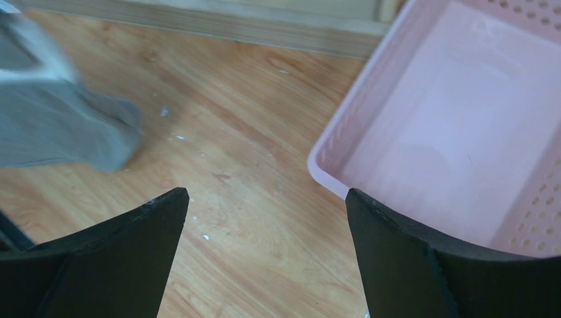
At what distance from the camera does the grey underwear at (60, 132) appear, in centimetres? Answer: 35.8
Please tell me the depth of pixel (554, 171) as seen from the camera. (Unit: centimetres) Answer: 27.0
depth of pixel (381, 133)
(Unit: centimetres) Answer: 32.0
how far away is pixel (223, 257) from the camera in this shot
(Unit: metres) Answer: 0.319
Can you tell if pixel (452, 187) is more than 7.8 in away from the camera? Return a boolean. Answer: True
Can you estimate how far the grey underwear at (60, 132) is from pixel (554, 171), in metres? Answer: 0.550
